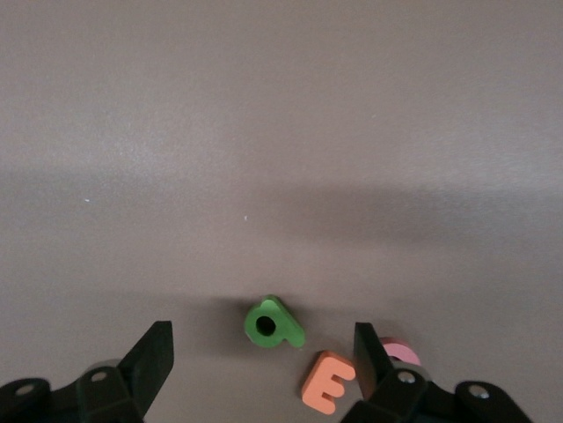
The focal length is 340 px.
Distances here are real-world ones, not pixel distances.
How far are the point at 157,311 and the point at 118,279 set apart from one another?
0.094 feet

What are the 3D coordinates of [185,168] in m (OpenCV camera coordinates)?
(-0.054, -0.025, 0.187)

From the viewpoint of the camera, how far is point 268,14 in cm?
17.9

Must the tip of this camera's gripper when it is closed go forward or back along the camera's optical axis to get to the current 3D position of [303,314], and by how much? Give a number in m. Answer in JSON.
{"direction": "forward", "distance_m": 0.030}

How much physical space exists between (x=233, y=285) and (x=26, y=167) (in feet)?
0.434

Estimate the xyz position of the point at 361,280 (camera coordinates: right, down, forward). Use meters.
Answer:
(0.044, 0.037, 0.192)

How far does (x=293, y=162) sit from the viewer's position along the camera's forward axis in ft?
0.611

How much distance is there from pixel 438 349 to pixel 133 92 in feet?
0.734

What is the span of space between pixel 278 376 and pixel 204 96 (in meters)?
0.164

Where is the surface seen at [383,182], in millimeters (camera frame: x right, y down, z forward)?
(55, -18, 187)

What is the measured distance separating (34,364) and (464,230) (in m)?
0.259

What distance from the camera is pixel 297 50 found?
0.181m

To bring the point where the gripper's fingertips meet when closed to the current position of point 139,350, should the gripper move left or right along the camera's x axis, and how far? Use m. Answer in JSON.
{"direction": "left", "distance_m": 0.043}

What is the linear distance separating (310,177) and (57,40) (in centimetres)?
15.4

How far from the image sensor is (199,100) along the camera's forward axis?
7.22 inches

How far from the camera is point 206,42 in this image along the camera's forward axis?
18.1 cm

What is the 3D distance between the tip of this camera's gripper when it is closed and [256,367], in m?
0.043

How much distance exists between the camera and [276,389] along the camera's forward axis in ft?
0.653

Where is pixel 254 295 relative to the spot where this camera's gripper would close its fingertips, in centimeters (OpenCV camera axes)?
(-0.6, -1.7, 2.9)

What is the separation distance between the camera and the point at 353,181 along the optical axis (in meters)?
0.187

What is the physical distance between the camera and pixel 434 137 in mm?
184

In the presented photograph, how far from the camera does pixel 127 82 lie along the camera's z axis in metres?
0.183
